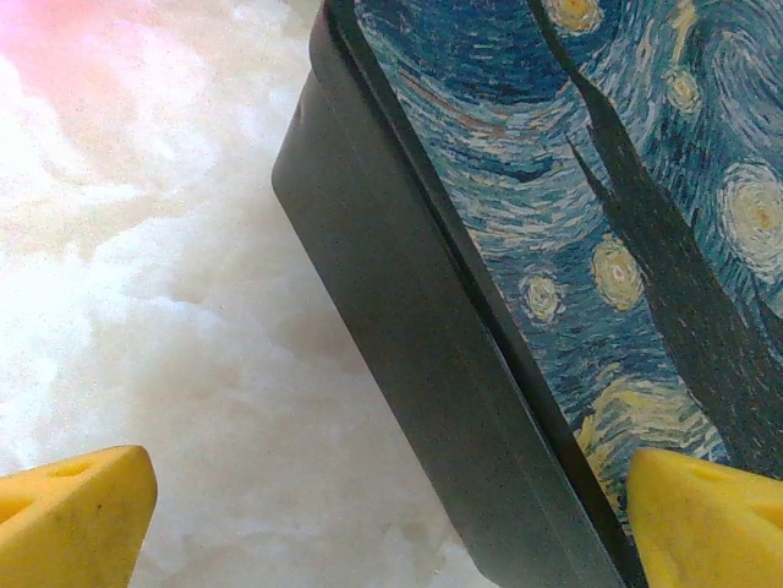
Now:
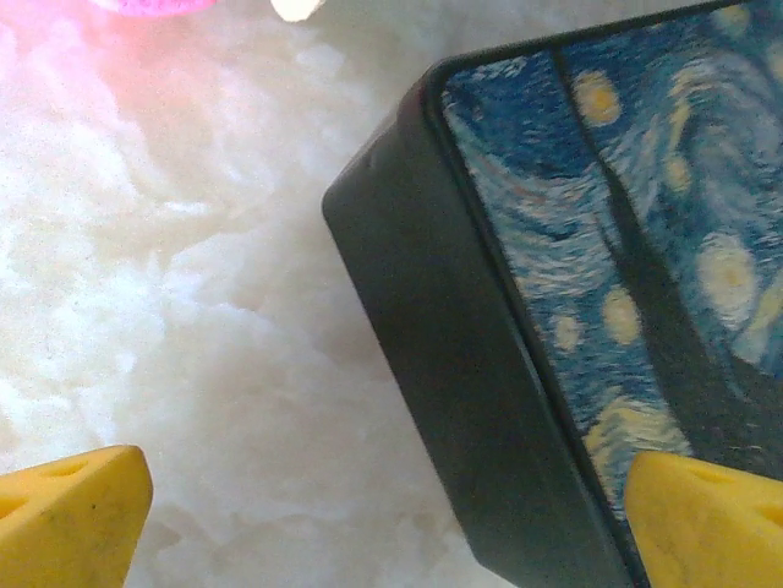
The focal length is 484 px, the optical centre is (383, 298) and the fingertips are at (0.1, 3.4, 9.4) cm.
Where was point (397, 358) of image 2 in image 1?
[366, 346]
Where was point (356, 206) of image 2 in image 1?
[299, 169]
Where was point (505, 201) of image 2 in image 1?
[448, 134]
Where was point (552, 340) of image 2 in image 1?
[524, 308]
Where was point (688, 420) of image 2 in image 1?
[714, 401]
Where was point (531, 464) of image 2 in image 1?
[518, 471]
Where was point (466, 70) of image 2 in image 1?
out of view
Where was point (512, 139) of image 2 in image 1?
[453, 55]
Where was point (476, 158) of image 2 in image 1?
[405, 81]
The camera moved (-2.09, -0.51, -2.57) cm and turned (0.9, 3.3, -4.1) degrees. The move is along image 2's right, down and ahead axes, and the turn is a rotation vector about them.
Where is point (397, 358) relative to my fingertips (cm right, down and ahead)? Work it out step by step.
Same point in image 1: (366, 346)
Lens distortion: small
Without the rotation = (366, 346) rotated by (-0.9, -3.3, 4.1) degrees = (334, 352)
Disparity in x = 334 - 397 = -63 px
Pixels from centre = 334 - 383 = -49 px
Depth = (focal length × move right - pixels from centre × move ahead) / disparity = (484 × (-2.09) - (-49) × (-2.57)) / (-63) = (-1011.56 - 125.93) / (-63) = -1137.49 / (-63) = 18.1 cm
Right of the camera = (x - centre x) × depth / focal length = (397 - 383) × 18.1 / 484 = 0.5 cm
Down from the camera = (y - centre y) × depth / focal length = (358 - 298) × 18.1 / 484 = 2.2 cm
Offset = (right, down, depth) - fingertips = (0.5, 2.2, 18.1) - (0.1, 3.4, 9.4) = (0.4, -1.2, 8.7) cm
Between the fingers? no
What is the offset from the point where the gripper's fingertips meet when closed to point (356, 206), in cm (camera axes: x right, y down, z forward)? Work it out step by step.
Same point in image 1: (299, 169)
Lens distortion: small
Without the rotation = (299, 169) rotated by (-0.9, -3.3, 4.1) degrees = (280, 169)
Disparity in x = 280 - 356 = -76 px
Pixels from centre = 280 - 383 = -103 px
Depth = (focal length × move right - pixels from centre × move ahead) / disparity = (484 × (-2.09) - (-103) × (-2.57)) / (-76) = (-1011.56 - 264.71) / (-76) = -1276.27 / (-76) = 16.8 cm
Right of the camera = (x - centre x) × depth / focal length = (356 - 383) × 16.8 / 484 = -0.9 cm
Down from the camera = (y - centre y) × depth / focal length = (206 - 298) × 16.8 / 484 = -3.2 cm
Offset = (right, down, depth) - fingertips = (-0.9, -3.2, 16.8) - (0.1, 3.4, 9.4) = (-1.0, -6.6, 7.4) cm
Between the fingers? no
